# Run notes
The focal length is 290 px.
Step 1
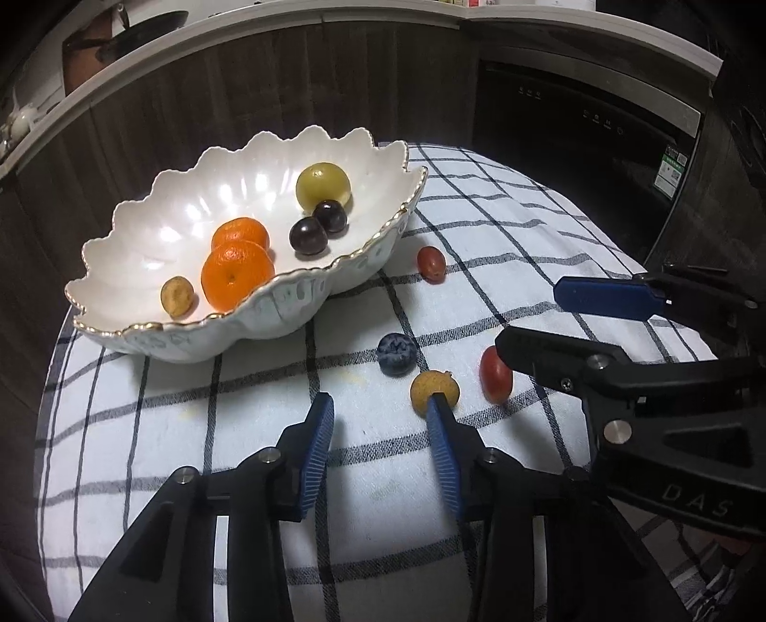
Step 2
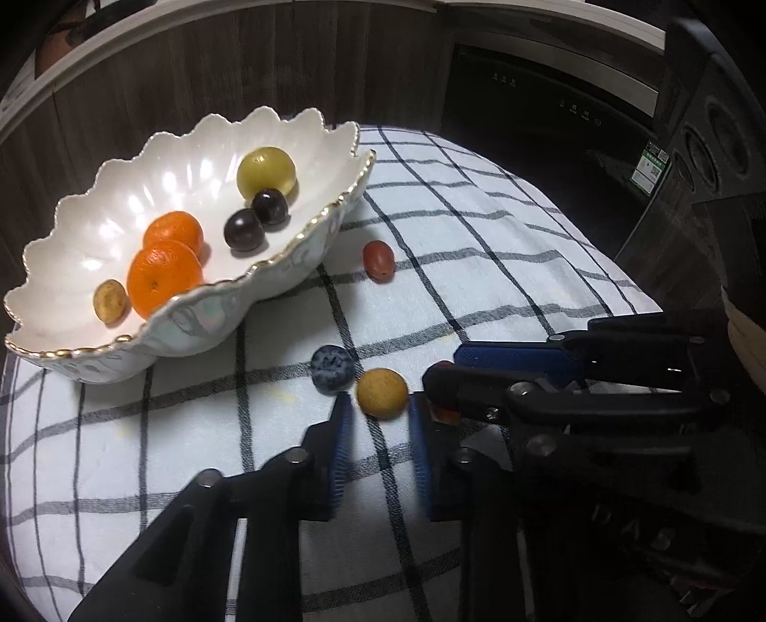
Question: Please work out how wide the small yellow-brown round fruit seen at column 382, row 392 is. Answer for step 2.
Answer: 2.3 centimeters

